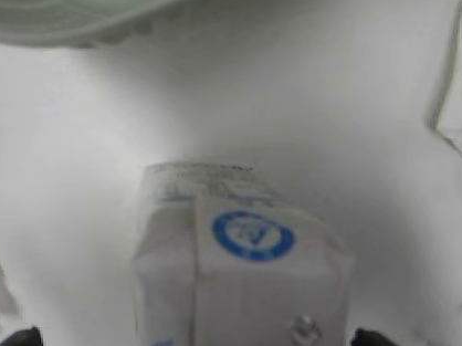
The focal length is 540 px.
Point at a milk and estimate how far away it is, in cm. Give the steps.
Location: (242, 275)
Endpoints: (139, 335), (343, 336)
Apparent size = √((343 - 139)² + (336 - 335)²) = 204 px
Physical size ≈ 3.5 cm
Depth = focal length · physical size / apparent size = 540 · 3.5 / 204 = 9.3 cm
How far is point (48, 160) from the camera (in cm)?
18.9
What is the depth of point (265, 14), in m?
0.18
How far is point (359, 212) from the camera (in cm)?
19.6
